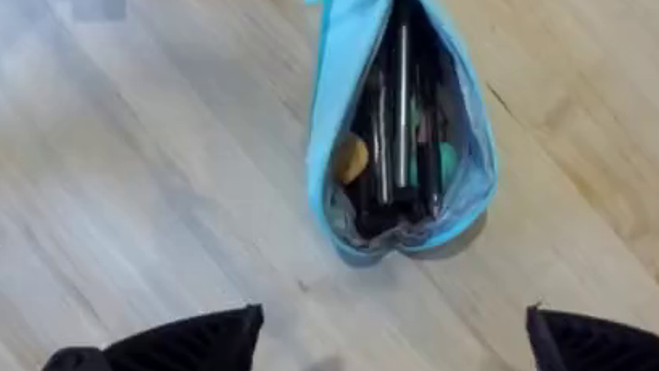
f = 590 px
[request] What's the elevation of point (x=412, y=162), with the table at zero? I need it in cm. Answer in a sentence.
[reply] Its height is 3.2 cm.
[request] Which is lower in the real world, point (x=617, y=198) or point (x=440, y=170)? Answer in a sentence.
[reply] It's point (x=617, y=198).
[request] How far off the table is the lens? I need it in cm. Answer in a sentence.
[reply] The camera is at 43.9 cm.
